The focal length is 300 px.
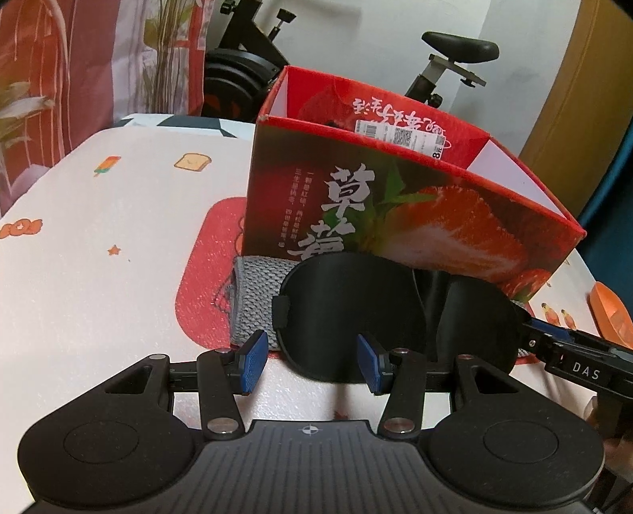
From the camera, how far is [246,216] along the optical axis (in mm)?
192

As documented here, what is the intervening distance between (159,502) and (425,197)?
0.194 m

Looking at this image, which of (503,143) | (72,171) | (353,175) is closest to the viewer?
(353,175)

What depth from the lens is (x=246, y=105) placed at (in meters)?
0.810

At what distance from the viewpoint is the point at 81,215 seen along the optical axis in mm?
227

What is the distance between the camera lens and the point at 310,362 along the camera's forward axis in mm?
180

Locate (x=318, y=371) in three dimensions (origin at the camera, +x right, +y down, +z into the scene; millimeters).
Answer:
(1, 72, 180)

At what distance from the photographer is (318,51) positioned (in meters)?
0.932

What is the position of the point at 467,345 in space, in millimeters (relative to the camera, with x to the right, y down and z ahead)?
(112, 64, 193)

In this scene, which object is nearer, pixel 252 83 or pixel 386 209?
pixel 386 209

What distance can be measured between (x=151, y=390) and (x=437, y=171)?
0.591 feet

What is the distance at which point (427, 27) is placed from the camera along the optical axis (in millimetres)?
837

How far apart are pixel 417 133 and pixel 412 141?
0.043 feet

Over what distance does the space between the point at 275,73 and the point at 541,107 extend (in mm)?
757

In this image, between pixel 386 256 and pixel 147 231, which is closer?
pixel 386 256

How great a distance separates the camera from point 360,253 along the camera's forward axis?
20.9 cm

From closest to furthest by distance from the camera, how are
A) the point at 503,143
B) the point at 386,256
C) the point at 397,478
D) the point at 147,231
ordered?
the point at 397,478 < the point at 386,256 < the point at 147,231 < the point at 503,143

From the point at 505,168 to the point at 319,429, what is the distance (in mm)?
394

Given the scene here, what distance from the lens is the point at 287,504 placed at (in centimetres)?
3.7

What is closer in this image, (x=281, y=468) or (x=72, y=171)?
(x=281, y=468)

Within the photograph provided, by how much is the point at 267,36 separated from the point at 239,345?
0.868 metres

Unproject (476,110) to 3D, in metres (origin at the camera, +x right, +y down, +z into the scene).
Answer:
(0.578, -0.531, 0.875)

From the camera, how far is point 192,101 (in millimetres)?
642
